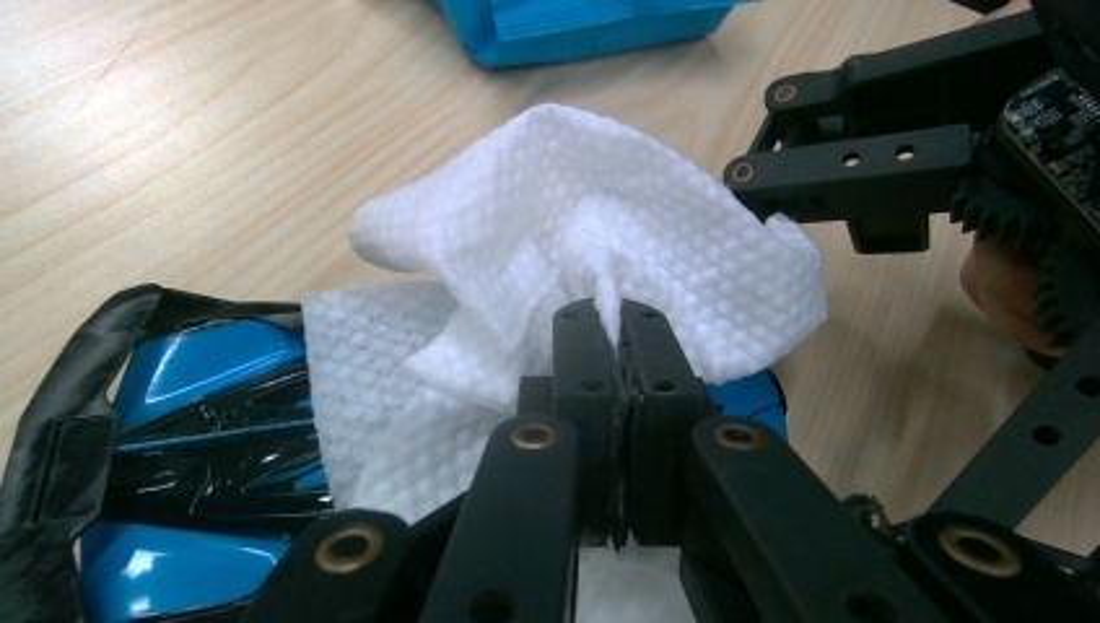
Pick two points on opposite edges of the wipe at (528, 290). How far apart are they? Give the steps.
Physical size ≈ 8.3 cm
Opposite edges: (313, 385), (736, 200)
Apparent size = √((736 - 313)² + (385 - 200)²) = 462 px
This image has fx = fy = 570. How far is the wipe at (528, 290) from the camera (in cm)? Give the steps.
Distance = focal length × physical size / apparent size = 570 × 8.3 / 462 = 10.2 cm
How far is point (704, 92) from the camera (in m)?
0.23
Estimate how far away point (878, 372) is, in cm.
16.7
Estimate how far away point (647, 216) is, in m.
0.10
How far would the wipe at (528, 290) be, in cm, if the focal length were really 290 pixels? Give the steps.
Distance = focal length × physical size / apparent size = 290 × 8.3 / 462 = 5.2 cm
